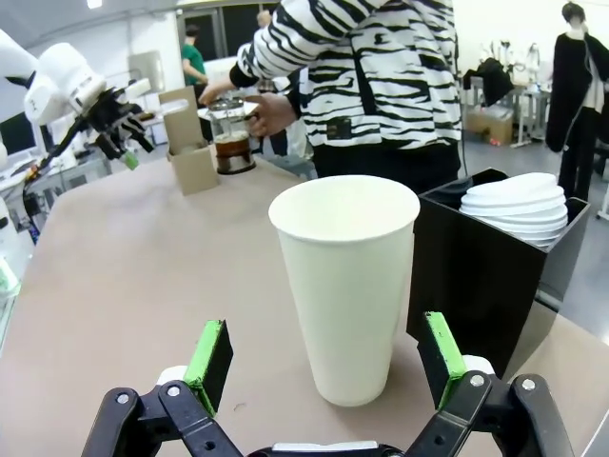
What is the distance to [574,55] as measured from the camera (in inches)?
70.73

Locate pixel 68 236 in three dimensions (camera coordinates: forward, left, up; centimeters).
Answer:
(60.7, 49.8, 0.1)

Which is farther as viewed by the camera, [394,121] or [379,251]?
[394,121]

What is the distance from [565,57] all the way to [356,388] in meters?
3.012

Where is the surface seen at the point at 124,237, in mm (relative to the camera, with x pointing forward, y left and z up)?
(565, 326, -1)

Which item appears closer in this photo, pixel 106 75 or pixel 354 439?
pixel 354 439

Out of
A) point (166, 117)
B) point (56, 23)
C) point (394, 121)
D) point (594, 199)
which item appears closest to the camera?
point (394, 121)

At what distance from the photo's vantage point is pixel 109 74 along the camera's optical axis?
5.093m

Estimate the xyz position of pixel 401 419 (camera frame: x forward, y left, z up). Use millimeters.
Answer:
(230, -73, -138)

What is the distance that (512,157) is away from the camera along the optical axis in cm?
348.1

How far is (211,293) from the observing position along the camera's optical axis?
1.310 feet

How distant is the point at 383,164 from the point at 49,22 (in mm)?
5810

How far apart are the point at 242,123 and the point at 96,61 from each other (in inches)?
243.61

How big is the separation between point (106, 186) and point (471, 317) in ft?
3.215

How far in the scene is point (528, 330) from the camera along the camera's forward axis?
20.4 cm

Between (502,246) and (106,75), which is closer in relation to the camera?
(502,246)

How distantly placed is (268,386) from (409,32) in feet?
1.844

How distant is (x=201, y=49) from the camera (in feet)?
19.018

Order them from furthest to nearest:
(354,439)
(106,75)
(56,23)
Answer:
(106,75) → (56,23) → (354,439)

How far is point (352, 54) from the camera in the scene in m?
0.542

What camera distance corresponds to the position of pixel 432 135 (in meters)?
0.554

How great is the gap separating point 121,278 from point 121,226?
0.210 meters

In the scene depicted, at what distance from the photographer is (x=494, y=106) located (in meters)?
3.923
